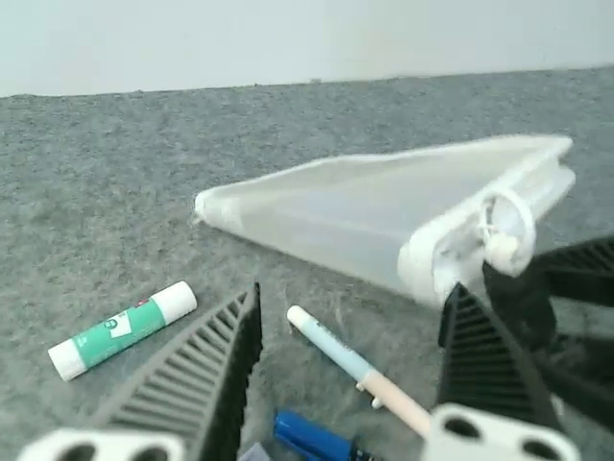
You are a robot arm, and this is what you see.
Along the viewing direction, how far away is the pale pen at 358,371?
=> Close to 0.255 metres.
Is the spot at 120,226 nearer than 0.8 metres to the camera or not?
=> yes
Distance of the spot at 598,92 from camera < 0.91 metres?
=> yes
